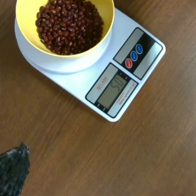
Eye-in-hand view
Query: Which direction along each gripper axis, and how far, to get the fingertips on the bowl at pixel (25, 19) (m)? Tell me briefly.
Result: 0.119 m left, 0.054 m up and 0.185 m forward, gripper frame.
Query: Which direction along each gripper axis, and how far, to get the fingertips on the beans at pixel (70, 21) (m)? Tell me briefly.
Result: 0.066 m left, 0.048 m up and 0.206 m forward, gripper frame.
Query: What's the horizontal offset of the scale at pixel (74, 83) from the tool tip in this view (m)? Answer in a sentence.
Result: It's 0.065 m left.
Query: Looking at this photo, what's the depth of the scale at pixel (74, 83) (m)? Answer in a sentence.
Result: The scale at pixel (74, 83) sits about 0.277 m away.
